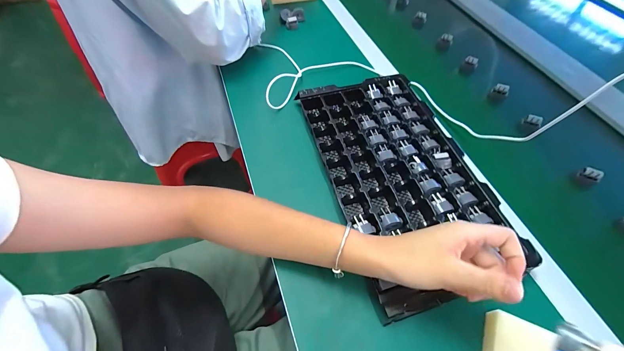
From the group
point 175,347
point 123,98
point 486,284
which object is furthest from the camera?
point 123,98

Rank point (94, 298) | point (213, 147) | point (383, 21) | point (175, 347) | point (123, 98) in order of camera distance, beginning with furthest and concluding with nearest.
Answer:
point (383, 21) > point (213, 147) > point (123, 98) > point (94, 298) > point (175, 347)

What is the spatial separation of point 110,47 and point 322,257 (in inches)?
23.34

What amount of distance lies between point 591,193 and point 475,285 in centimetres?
35.5

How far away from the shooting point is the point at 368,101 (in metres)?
0.47

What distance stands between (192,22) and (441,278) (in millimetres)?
493

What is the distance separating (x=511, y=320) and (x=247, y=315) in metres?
0.40

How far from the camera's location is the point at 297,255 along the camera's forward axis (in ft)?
1.05

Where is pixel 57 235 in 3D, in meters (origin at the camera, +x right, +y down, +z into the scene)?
(-0.233, 0.054, 0.254)

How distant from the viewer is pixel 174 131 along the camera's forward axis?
679 mm

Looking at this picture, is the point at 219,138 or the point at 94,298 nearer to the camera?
the point at 94,298

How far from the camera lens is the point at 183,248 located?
0.53 meters

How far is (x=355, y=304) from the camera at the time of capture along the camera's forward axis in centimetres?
32.5

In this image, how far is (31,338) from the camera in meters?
0.21

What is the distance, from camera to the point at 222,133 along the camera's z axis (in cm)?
71.0

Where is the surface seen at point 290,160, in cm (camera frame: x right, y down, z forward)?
(-6.1, -4.4, 79.6)

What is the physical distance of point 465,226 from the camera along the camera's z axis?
10.08 inches

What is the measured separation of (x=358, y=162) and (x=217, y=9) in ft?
1.11

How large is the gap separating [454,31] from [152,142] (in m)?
1.37

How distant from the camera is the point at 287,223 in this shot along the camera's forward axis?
1.017ft

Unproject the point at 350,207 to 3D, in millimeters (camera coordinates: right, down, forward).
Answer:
(54, 45, 392)

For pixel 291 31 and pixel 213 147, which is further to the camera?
pixel 213 147

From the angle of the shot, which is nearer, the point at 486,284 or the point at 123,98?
the point at 486,284
